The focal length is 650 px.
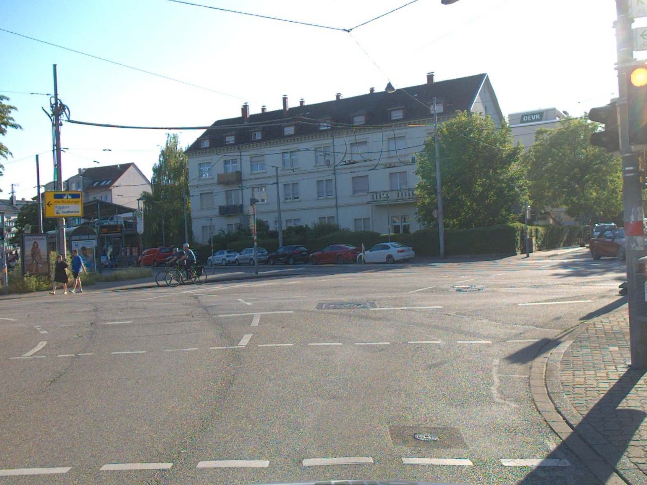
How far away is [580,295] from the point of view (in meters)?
14.4

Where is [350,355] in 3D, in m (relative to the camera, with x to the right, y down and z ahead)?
(0.36, 1.38, 8.44)

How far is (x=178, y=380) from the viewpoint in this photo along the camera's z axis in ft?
24.1

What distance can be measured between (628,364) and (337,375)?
3.22 metres

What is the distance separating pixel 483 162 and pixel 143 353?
42.1m

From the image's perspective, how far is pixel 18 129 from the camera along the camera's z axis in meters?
32.7

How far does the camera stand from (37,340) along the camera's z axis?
11.0 metres

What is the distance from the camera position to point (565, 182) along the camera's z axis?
78.9 metres

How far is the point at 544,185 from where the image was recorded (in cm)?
7865

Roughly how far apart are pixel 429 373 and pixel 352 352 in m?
1.55

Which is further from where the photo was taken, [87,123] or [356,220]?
[356,220]

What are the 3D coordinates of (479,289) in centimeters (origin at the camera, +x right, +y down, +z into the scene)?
(396, 113, 1656)

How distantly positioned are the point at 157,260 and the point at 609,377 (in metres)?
66.6

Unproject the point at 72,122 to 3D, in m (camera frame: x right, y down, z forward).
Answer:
(-12.43, -5.67, 32.55)

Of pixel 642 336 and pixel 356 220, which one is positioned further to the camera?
pixel 356 220

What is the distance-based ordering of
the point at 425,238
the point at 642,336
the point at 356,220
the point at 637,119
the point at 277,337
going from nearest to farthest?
1. the point at 637,119
2. the point at 642,336
3. the point at 277,337
4. the point at 425,238
5. the point at 356,220

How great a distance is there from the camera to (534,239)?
161 ft

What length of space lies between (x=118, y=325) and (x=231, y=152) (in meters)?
67.5

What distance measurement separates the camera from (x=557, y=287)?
16.5m

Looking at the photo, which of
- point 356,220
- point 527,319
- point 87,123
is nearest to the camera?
point 527,319

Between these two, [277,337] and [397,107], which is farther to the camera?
[397,107]

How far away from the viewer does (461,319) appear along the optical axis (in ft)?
37.5

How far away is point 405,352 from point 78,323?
7.66 m
